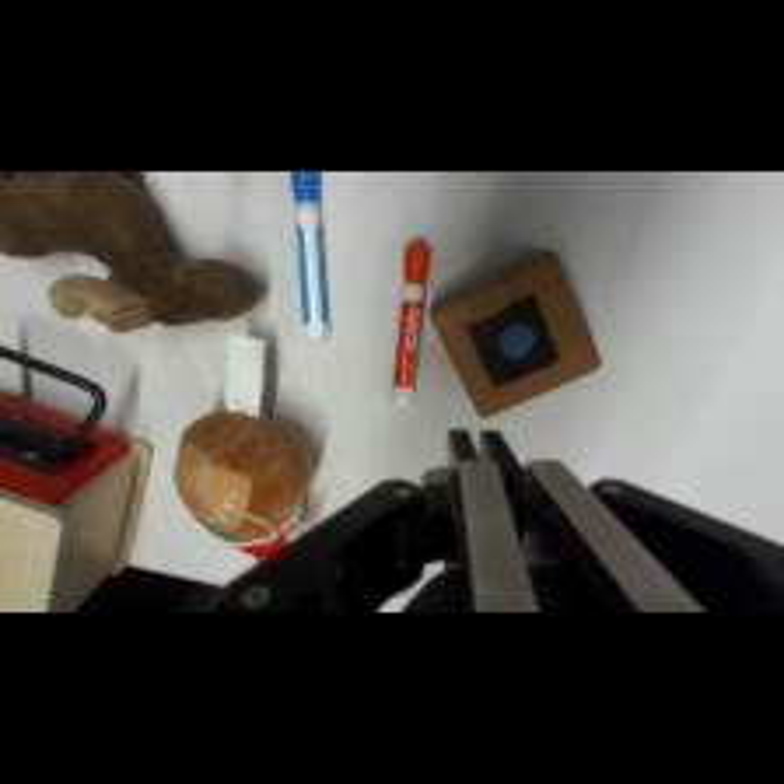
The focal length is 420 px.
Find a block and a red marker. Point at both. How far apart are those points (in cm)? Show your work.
Block: at (519, 334), depth ≈ 27.7 cm
Red marker: at (418, 257), depth ≈ 28.9 cm
Difference in the image plane ≈ 8.5 cm
Depth difference = 28.9 - 27.7 = 1.2 cm
Total distance = sqrt(difference in the image plane^2 + depth difference^2) = sqrt(8.5^2 + 1.2^2) = 8.6 cm
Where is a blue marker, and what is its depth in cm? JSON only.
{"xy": [313, 288], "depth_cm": 30.1}
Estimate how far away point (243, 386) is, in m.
0.31
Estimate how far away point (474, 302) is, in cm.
27.3
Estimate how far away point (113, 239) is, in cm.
26.3
